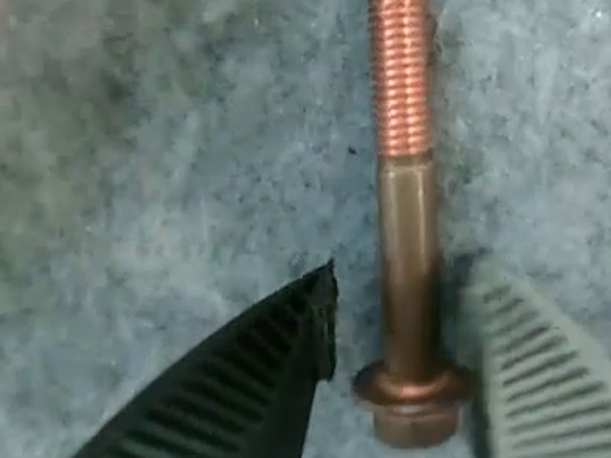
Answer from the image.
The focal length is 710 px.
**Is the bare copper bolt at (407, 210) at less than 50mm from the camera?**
No.

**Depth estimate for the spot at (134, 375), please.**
144mm.

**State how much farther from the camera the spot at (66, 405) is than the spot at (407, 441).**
32mm.

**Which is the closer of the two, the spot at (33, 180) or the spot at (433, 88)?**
The spot at (433, 88).

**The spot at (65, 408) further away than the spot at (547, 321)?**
Yes.

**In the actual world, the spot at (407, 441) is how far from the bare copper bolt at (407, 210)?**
37mm.

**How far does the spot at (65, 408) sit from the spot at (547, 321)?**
96mm.

